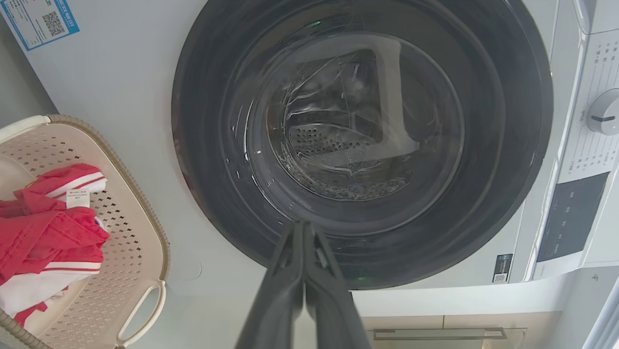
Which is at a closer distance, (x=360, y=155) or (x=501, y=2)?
(x=501, y=2)

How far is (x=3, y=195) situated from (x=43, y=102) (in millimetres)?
136

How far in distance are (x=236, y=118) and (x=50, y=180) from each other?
24.2cm

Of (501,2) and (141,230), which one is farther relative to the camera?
(141,230)

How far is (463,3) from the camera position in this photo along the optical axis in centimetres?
30.8

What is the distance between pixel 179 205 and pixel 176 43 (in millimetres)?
226

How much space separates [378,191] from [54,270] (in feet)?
1.440

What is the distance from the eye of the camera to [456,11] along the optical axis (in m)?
0.314

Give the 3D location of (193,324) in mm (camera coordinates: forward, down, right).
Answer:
(755, 400, -309)

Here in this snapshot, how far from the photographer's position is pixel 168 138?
1.317 feet

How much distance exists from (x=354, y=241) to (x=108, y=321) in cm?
37.1

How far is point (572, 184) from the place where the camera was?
0.398 m

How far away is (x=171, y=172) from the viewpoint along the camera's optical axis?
16.67 inches

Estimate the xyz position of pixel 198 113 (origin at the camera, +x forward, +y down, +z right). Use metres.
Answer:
(0.362, -0.073, -0.134)

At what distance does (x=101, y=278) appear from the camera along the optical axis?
0.427 metres

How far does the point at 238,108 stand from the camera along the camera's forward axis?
400 mm

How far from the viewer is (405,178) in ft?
1.423

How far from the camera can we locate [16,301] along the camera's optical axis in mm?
307

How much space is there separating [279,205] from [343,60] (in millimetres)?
226

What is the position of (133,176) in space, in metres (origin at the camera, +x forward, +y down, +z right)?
(0.429, 0.004, -0.259)
